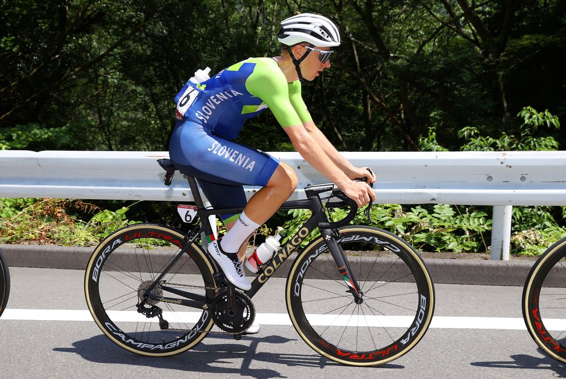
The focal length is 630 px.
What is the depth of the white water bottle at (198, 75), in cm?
354.3
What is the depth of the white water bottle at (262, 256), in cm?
361.3
